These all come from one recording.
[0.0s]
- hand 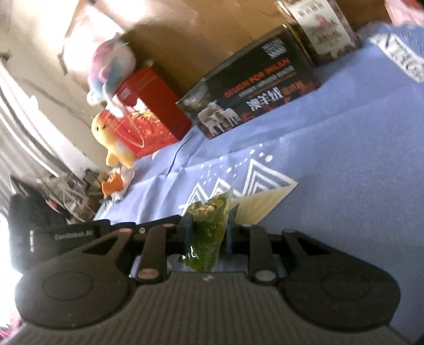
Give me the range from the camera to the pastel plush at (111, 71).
around 36.6 centimeters
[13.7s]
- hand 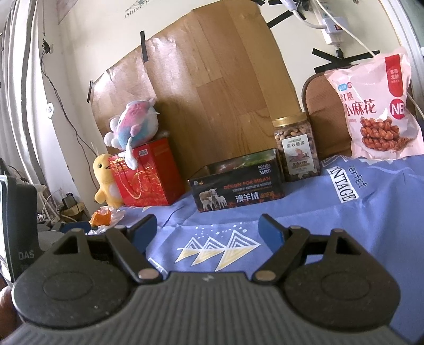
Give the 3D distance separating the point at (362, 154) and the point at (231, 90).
around 38.7 centimeters
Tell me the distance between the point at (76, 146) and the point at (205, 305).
around 94.1 centimeters
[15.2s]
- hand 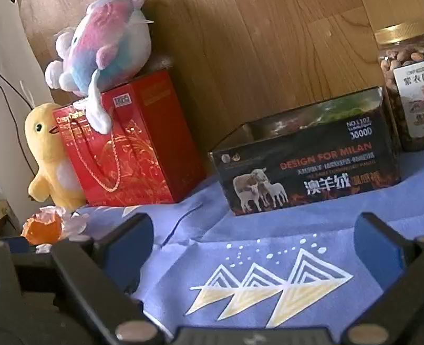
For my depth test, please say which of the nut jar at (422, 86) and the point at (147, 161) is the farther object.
the point at (147, 161)
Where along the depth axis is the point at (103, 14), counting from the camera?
around 53.1 centimeters
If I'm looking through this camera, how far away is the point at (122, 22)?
around 53.6 centimeters
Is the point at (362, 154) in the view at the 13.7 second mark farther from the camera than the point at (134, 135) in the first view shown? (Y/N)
N
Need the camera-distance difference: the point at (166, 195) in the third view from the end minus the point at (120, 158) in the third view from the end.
around -31.7 centimeters
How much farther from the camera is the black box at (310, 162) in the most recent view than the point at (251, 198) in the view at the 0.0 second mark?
23.4 centimeters
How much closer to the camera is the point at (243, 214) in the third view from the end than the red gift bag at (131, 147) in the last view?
42.5 centimeters
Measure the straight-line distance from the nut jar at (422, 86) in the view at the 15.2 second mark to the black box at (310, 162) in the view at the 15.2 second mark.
around 15.8 centimeters
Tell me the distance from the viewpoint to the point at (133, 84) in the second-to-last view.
around 61.1 centimeters
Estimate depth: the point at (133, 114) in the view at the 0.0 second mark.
around 44.3 centimeters
